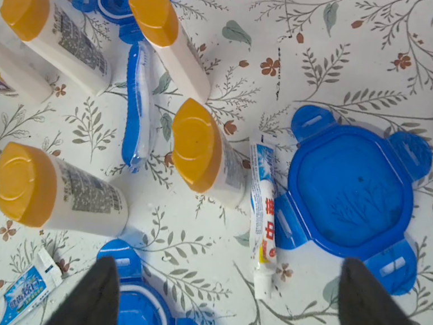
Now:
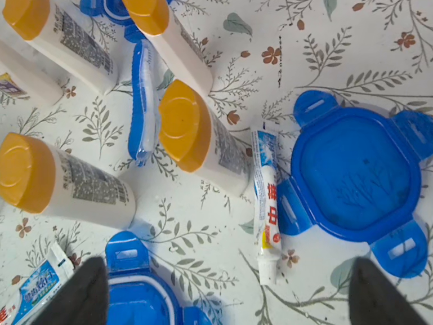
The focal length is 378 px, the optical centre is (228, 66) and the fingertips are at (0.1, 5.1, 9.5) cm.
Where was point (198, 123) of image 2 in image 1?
[212, 146]
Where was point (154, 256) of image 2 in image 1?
[147, 265]
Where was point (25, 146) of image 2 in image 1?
[27, 158]
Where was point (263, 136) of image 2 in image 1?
[262, 150]
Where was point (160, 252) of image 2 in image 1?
[152, 261]
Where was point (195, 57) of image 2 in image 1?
[195, 65]
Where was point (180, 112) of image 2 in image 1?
[194, 133]
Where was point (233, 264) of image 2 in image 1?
[227, 276]
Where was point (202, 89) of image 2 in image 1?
[201, 98]
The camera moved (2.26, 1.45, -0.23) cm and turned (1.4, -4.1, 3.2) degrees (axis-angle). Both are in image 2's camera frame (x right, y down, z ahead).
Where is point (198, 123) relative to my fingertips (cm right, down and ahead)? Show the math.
Same point in image 1: (212, 146)
Lens distortion: small
Without the rotation = (212, 146) rotated by (-1.4, 4.1, -3.2) degrees = (244, 156)
Parallax in x = 244 − 198 = 46 px
Pixels from centre = 244 − 228 = 16 px
Depth = (focal length × move right − pixels from centre × move ahead) / parallax = (378 × 2.26 − 16 × (-0.23)) / 46 = (854.28 − (-3.68)) / 46 = 857.96 / 46 = 18.7 cm
Right of the camera ≈ -1.5 cm
Down from the camera ≈ 2.6 cm
Offset = (right, down, depth) − fingertips = (-1.5, 2.6, 18.7) − (0.1, 5.1, 9.5) = (-1.6, -2.5, 9.2) cm
Between the fingers? no
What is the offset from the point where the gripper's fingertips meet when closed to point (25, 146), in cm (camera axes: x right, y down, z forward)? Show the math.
Same point in image 1: (27, 158)
Lens distortion: small
Without the rotation = (27, 158) rotated by (-1.4, 4.1, -3.2) degrees = (65, 175)
Parallax in x = 65 − 25 = 40 px
Pixels from centre = 65 − 228 = -163 px
Depth = (focal length × move right − pixels from centre × move ahead) / parallax = (378 × 2.26 − (-163) × (-0.23)) / 40 = (854.28 − 37.49) / 40 = 816.79 / 40 = 20.4 cm
Right of the camera ≈ -11.0 cm
Down from the camera ≈ 4.0 cm
Offset = (right, down, depth) − fingertips = (-11.0, 4.0, 20.4) − (0.1, 5.1, 9.5) = (-11.1, -1.1, 10.9) cm
Between the fingers? no
